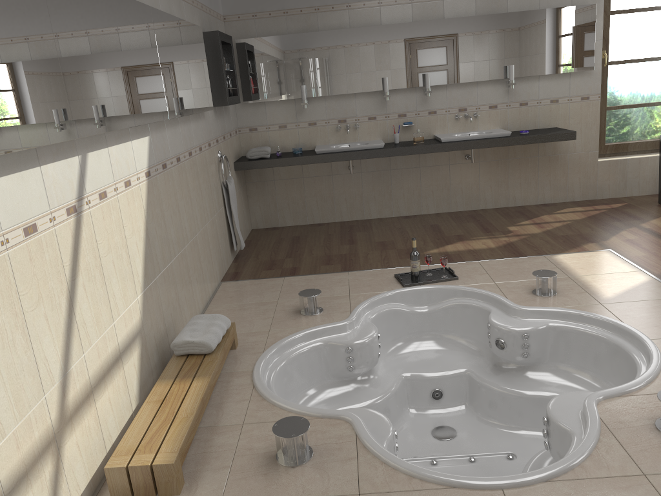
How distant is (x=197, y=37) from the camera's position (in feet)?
13.4

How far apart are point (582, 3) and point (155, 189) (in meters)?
4.53

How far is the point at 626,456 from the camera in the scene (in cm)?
210

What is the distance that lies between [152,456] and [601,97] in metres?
5.56

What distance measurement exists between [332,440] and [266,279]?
2216mm

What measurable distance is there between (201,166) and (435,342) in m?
2.10

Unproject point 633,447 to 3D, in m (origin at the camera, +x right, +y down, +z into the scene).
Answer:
(1.14, 0.75, 2.14)

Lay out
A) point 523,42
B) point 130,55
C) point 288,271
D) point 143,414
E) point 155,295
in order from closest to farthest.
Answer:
point 143,414 < point 130,55 < point 155,295 < point 288,271 < point 523,42

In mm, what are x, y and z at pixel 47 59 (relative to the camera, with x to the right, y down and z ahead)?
(-960, -638, 1942)

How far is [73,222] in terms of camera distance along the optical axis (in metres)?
2.20

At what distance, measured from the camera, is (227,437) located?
245cm

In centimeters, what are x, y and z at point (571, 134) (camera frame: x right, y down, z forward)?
(223, -106, 530)

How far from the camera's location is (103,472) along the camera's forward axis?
2271 millimetres

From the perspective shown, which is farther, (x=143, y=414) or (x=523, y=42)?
(x=523, y=42)

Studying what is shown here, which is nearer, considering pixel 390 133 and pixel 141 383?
pixel 141 383

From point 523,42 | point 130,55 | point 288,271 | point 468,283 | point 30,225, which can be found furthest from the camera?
point 523,42

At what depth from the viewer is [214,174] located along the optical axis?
4608 mm

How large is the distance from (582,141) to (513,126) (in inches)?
28.5

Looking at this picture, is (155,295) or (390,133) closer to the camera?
(155,295)

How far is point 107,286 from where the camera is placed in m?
2.45

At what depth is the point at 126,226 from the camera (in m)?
2.72

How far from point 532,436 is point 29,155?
2.92 metres

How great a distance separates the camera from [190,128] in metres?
3.99
